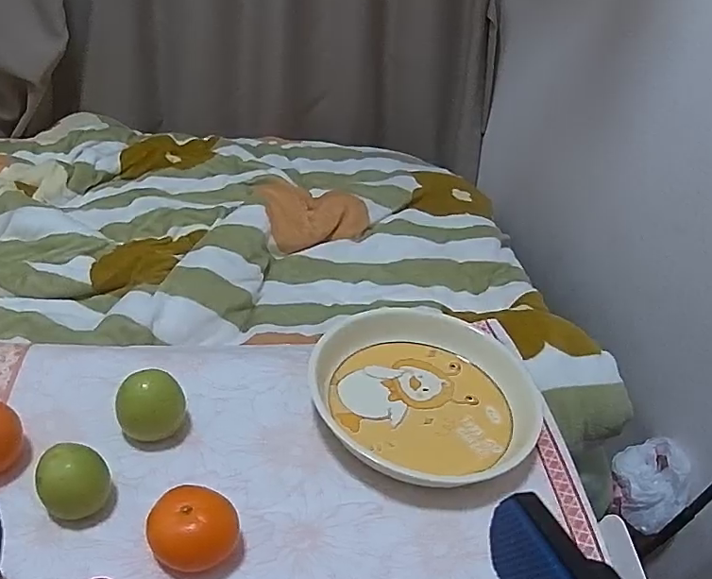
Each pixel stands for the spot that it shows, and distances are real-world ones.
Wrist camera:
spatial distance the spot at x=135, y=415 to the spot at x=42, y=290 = 21 inches
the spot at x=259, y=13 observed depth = 54 inches
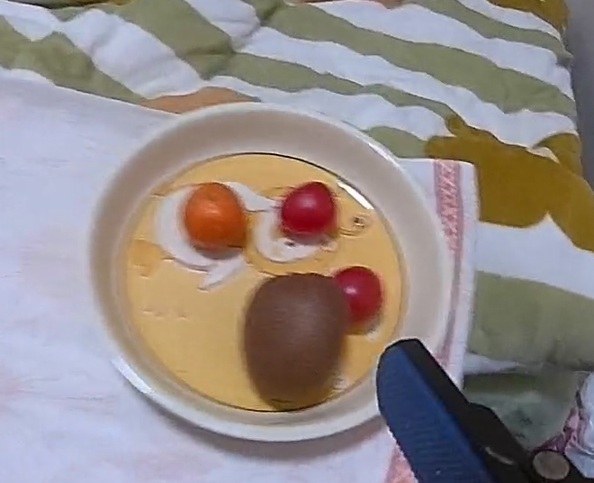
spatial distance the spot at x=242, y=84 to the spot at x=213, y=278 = 16 inches
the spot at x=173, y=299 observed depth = 11 inches
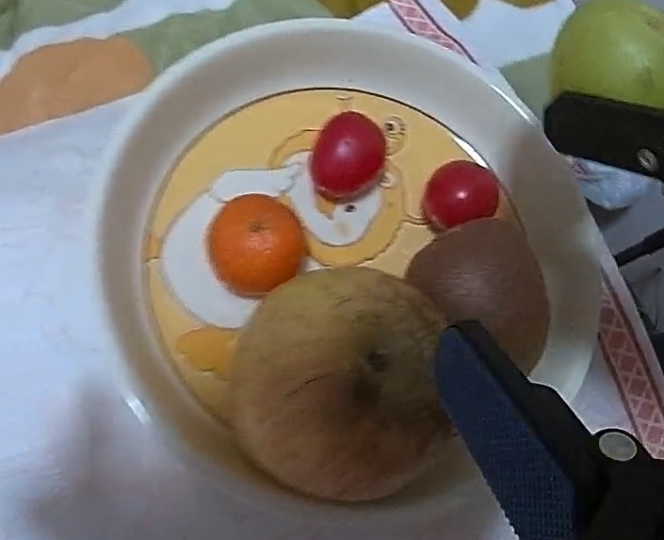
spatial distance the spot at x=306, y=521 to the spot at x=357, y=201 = 5 inches
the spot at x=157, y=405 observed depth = 7 inches
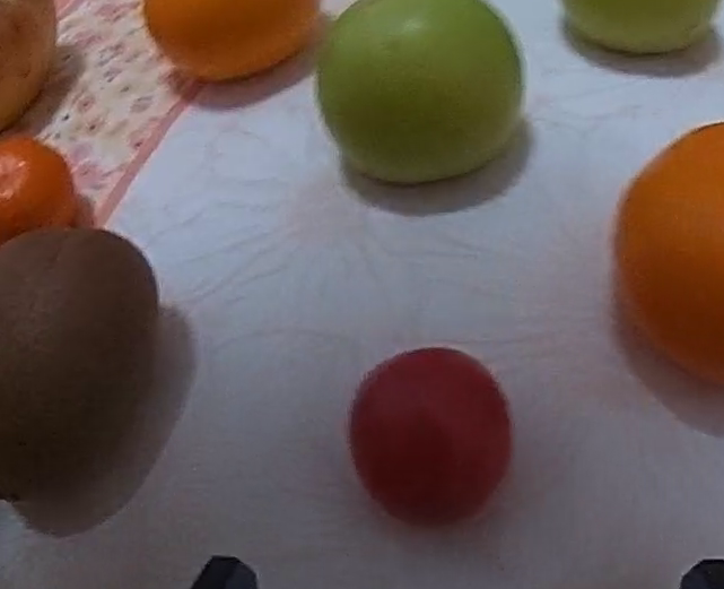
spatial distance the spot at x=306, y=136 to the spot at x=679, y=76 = 5 inches
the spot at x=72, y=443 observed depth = 5 inches
